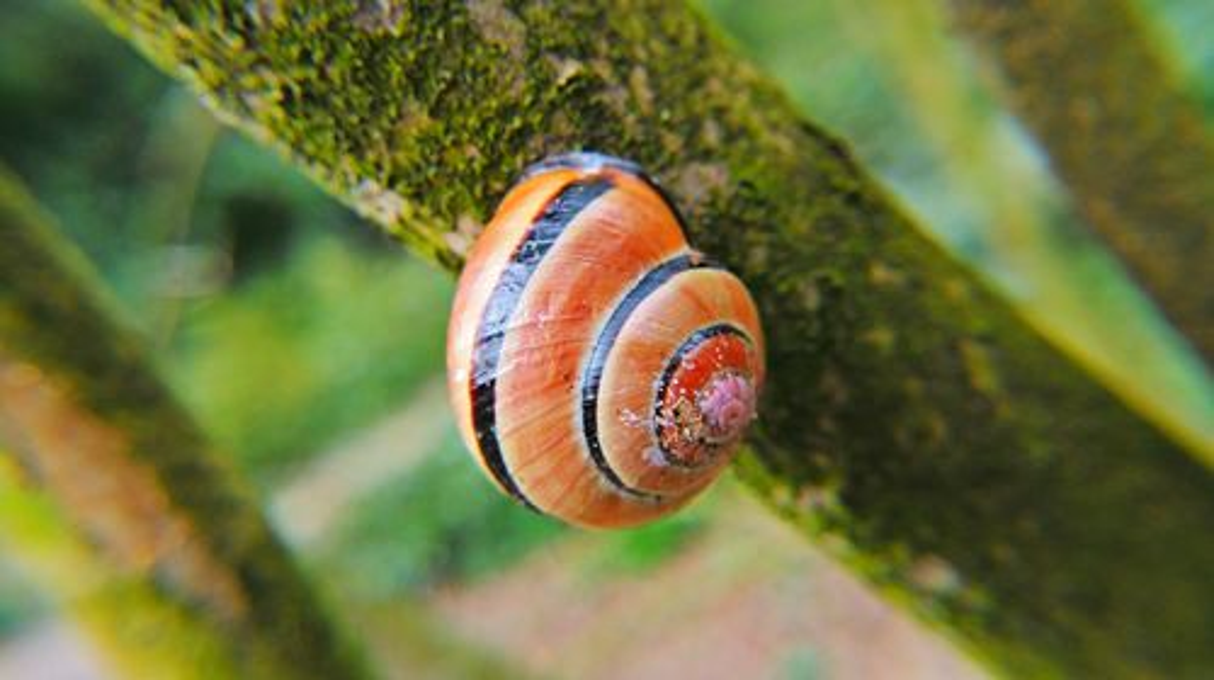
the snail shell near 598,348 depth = 11 centimetres.
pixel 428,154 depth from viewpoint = 10 centimetres.
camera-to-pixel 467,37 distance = 10 centimetres.
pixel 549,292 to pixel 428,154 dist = 1 centimetre.
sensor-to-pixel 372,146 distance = 10 centimetres.
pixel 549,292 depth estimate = 11 centimetres.
